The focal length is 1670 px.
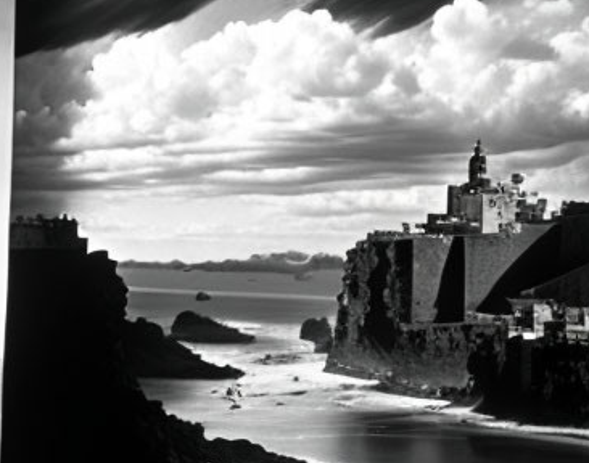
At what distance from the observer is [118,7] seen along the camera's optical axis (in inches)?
170

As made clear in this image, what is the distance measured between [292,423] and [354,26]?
97 centimetres

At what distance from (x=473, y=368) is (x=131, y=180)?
1051mm

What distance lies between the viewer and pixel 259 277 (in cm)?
412

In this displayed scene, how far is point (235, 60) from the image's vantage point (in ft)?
13.6

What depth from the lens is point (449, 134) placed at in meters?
3.86

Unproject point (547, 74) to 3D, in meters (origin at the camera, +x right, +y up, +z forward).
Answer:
(0.56, 0.35, 3.73)

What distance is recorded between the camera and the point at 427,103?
3897 mm

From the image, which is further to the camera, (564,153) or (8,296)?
(8,296)

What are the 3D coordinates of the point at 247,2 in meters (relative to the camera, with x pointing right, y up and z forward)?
(-0.12, 0.56, 4.11)

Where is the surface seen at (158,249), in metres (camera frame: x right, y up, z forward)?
(-0.35, -0.05, 4.27)

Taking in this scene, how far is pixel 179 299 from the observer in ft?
13.9

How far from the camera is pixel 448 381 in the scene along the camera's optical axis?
12.8 feet

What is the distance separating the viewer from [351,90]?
13.1ft

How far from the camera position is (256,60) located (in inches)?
162

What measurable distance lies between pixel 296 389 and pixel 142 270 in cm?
53

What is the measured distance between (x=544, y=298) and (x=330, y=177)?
616 millimetres

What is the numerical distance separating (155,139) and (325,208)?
517 mm

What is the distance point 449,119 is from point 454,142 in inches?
2.1
